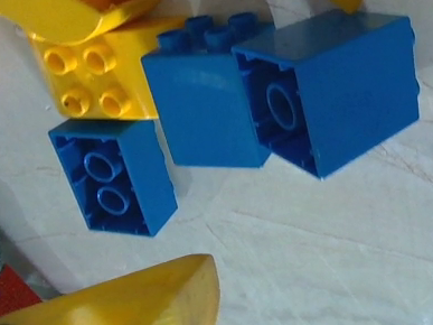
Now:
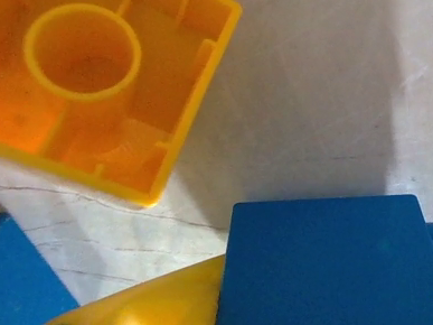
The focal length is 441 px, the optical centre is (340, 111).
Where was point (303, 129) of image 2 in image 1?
out of view
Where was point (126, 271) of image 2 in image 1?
hidden
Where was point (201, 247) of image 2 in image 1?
hidden
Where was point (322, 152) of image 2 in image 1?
out of view
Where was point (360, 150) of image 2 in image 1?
out of view
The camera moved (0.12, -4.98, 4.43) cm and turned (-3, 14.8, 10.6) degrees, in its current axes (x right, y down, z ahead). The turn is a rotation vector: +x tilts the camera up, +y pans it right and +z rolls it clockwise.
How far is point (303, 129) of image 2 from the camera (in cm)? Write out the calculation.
Match in image 1: out of view, so can't triangulate
Depth ≈ 8.8 cm
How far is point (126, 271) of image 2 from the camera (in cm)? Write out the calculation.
Match in image 1: hidden, so can't triangulate
Depth ≈ 10.4 cm
